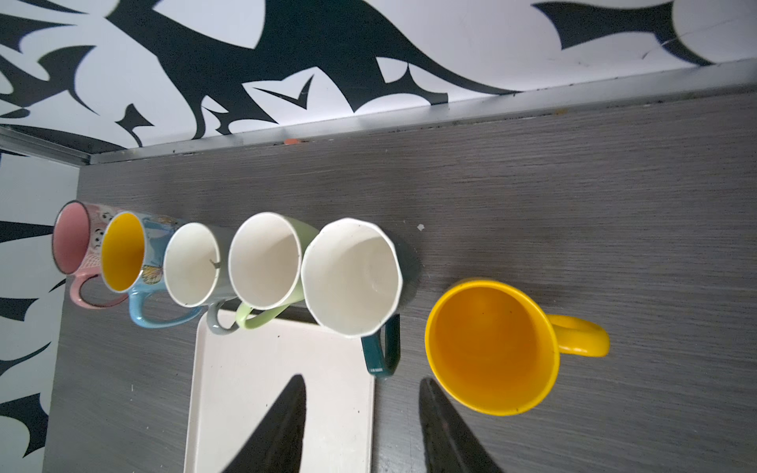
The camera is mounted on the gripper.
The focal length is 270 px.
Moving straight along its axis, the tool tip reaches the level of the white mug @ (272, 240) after seven inches.
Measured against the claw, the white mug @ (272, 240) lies left.
